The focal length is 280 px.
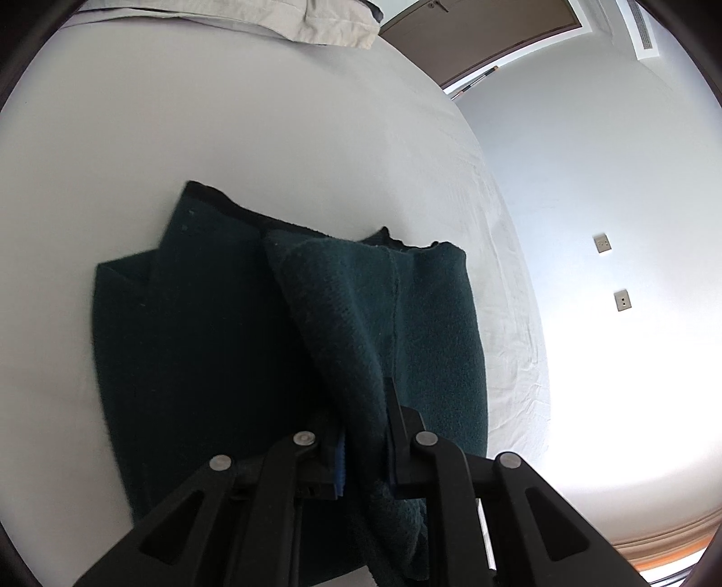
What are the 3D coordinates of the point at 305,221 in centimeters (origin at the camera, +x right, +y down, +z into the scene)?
(-4.5, -7.6, 21.9)

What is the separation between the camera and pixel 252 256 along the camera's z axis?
164mm

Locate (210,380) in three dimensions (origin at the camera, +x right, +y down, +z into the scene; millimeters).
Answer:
(-78, 35, 127)

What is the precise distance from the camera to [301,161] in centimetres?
23.3

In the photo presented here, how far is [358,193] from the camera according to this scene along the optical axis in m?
0.279

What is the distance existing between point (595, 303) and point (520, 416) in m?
1.206

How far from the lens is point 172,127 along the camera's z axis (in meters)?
0.147

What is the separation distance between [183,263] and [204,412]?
0.271ft

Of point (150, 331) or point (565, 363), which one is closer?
point (150, 331)

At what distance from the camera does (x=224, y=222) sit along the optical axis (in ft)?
0.530

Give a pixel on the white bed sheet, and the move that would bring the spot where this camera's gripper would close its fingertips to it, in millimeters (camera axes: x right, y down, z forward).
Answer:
(180,113), offset (-151, -203, 22)

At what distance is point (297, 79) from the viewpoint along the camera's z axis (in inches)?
10.51

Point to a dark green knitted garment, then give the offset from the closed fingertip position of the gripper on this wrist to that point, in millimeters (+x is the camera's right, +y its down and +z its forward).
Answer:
[189,361], offset (-88, -10, -7)

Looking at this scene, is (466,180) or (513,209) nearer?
(466,180)

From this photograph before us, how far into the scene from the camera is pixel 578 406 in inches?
43.44

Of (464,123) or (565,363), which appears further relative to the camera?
(565,363)

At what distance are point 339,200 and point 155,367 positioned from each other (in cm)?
21.3

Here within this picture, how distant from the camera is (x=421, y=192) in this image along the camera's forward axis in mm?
387

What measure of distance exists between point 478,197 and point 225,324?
0.667 metres
